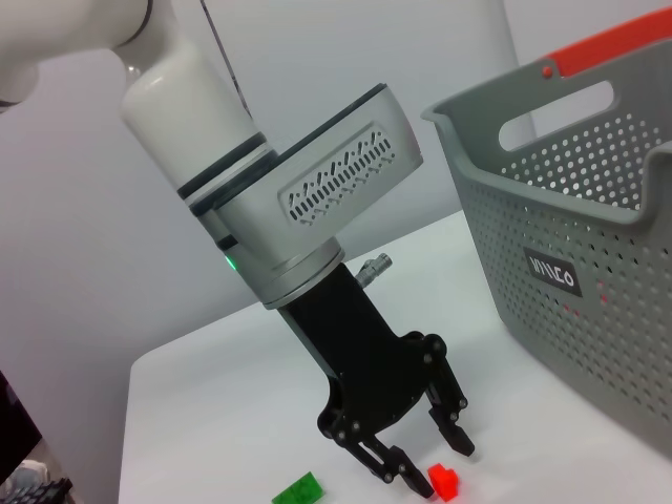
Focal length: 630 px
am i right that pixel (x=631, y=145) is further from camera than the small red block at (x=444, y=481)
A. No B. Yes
B.

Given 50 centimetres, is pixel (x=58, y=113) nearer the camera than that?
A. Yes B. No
B.

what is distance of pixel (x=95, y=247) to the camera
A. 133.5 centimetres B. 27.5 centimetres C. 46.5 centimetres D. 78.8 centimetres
D.

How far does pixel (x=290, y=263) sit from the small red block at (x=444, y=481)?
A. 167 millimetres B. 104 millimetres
A.

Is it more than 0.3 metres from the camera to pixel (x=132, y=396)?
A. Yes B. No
A.

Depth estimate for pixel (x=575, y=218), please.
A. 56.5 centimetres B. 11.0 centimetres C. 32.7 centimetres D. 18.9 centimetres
C.

